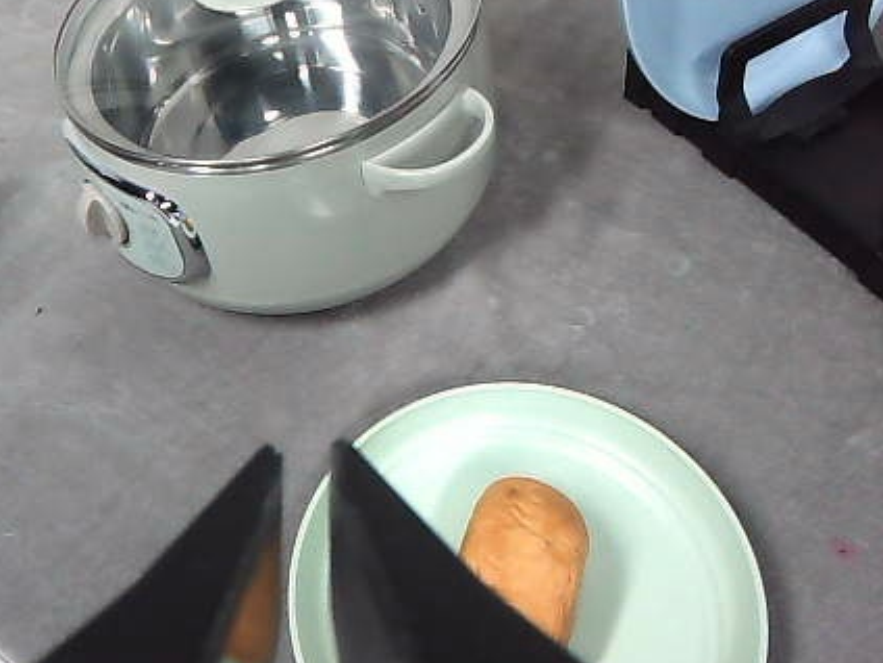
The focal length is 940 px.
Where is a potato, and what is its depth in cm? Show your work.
Location: (525, 553)
Edges: (477, 499), (582, 587)
Size in the image = sqrt((582 - 477)**2 + (587 - 499)**2) = 137 px
Actual size ~ 5.5 cm
Depth = focal length * actual size / size in the image = 940 * 5.5 / 137 = 37.7 cm
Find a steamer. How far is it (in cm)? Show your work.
Location: (286, 222)
Edges: (62, 126), (466, 81)
Size in the image = sqrt((466 - 62)**2 + (126 - 81)**2) = 406 px
Actual size ~ 21.4 cm
Depth = focal length * actual size / size in the image = 940 * 21.4 / 406 = 49.5 cm
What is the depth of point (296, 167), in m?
0.445
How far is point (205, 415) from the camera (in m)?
0.520
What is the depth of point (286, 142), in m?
0.618
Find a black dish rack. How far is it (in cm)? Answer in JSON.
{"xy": [848, 169], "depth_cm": 53.6}
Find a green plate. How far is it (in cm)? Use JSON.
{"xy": [682, 620], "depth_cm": 40.4}
